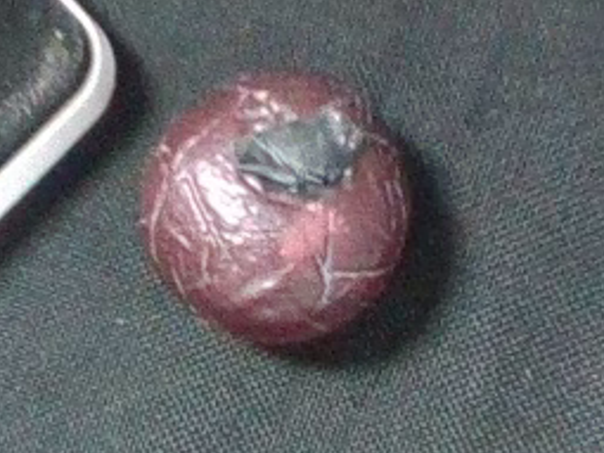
Input: Any idea how wide the ridged maroon ball is? (Unit: centimeters) Tell me briefly.
Output: 5.4 cm
Input: In this picture, how far from the camera is the ridged maroon ball? (Unit: centimeters) Tell me briefly.
Output: Maybe 28.5 cm.
